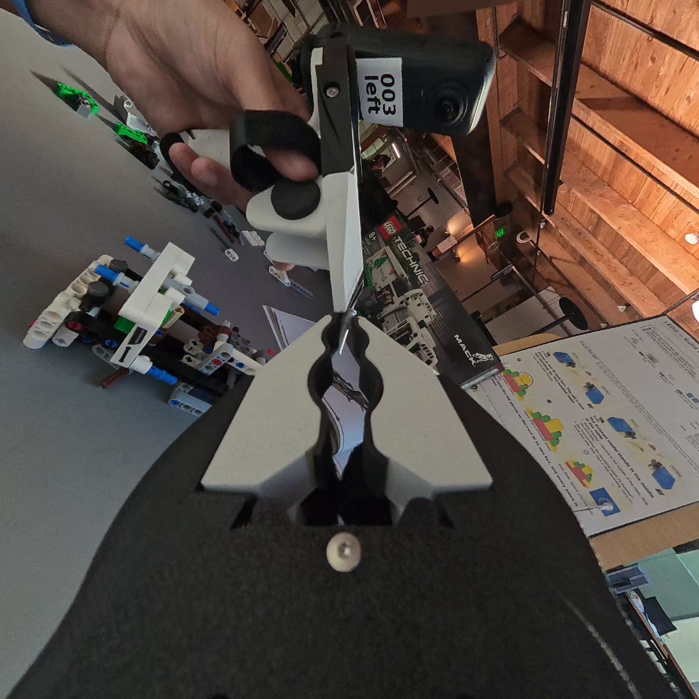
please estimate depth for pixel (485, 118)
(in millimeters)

4657 millimeters

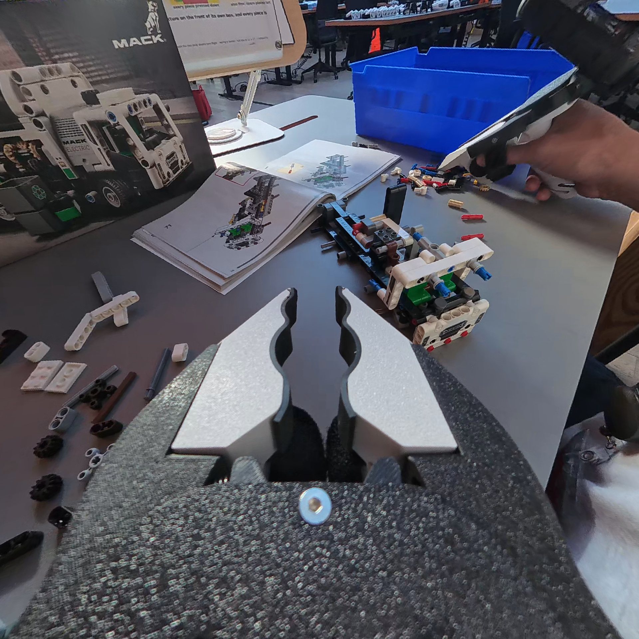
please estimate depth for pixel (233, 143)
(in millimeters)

525 millimeters

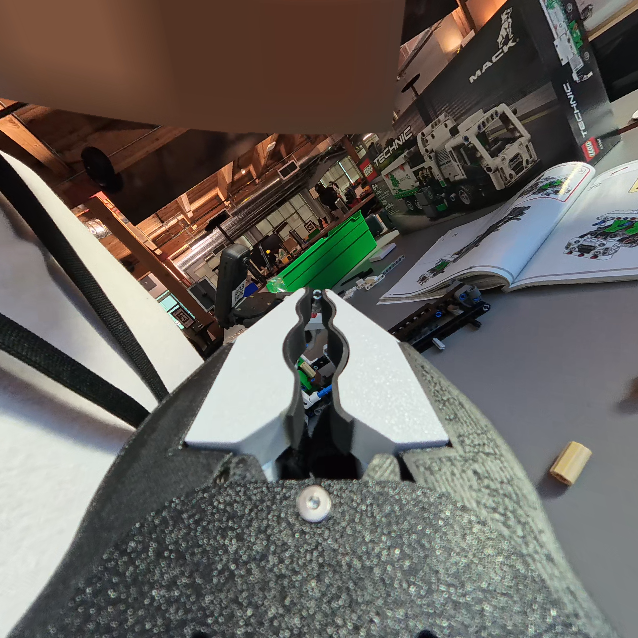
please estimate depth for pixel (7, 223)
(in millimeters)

158 millimeters

